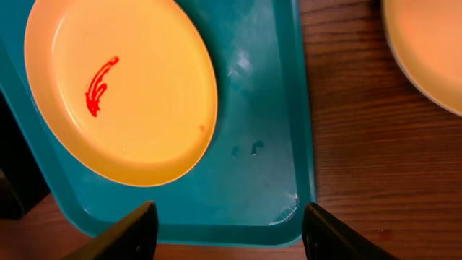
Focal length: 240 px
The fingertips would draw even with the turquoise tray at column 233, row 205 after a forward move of 11.3 centimeters.
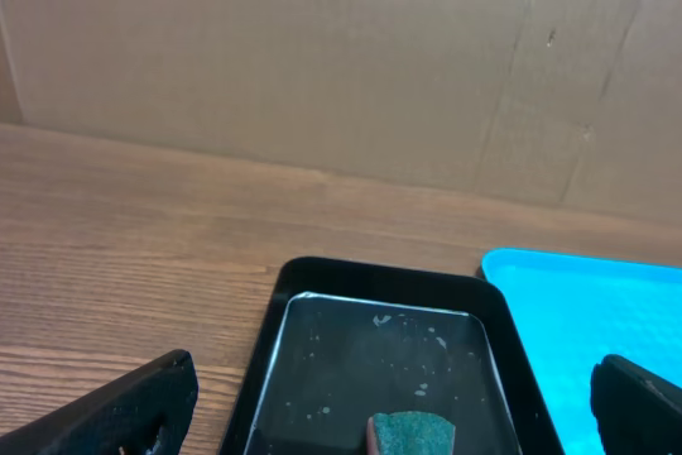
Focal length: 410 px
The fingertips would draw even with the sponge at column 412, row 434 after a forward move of 8.8 centimeters.
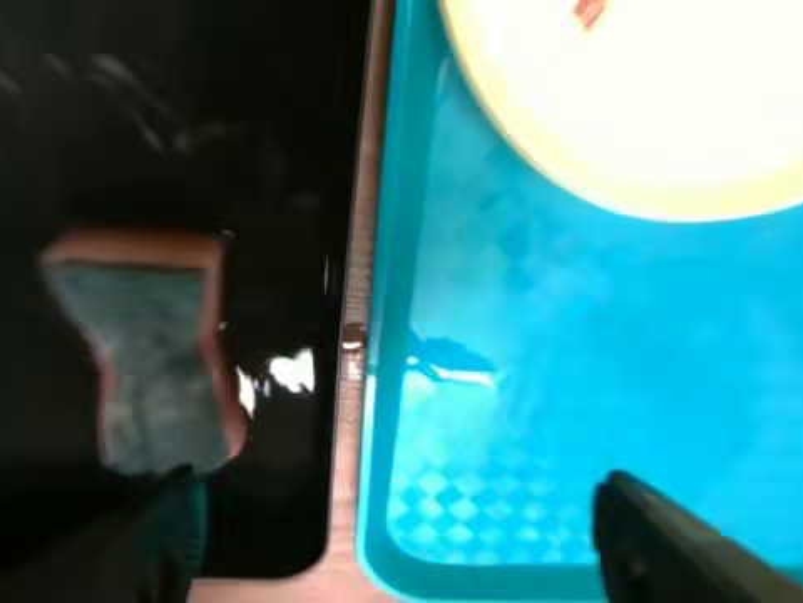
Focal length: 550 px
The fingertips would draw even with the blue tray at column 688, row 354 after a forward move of 12.5 centimeters.
